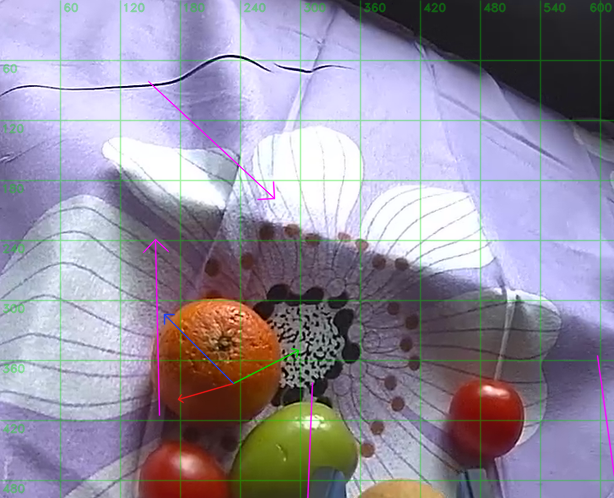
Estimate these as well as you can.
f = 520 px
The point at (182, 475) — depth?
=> 13 cm
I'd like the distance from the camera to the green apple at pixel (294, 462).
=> 14 cm
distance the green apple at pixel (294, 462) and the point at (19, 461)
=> 8 cm
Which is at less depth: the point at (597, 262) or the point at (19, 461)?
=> The point at (19, 461)
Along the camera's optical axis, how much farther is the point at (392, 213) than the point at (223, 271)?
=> 4 cm
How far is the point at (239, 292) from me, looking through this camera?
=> 19 cm
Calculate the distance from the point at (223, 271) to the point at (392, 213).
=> 8 cm
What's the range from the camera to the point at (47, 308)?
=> 15 cm
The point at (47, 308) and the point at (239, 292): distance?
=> 7 cm
